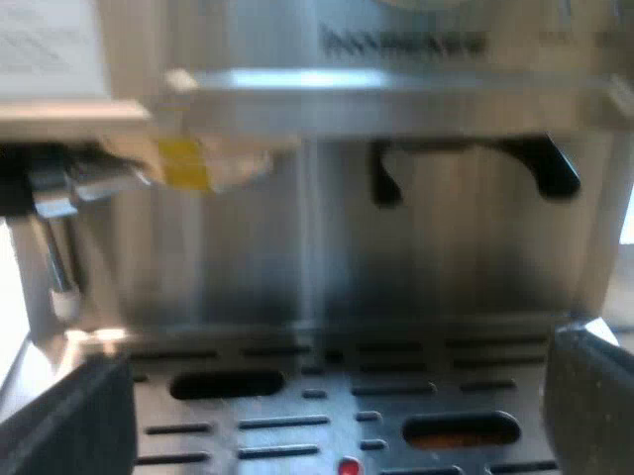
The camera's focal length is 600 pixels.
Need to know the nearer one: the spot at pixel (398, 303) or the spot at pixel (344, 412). The spot at pixel (344, 412)
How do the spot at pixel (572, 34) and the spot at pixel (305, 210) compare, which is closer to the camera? The spot at pixel (572, 34)
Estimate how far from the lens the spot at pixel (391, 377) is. Roughly 0.302 m
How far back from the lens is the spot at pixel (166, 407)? Roughly 0.284 m
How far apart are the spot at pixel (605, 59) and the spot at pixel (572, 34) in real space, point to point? Roughly 0.012 m
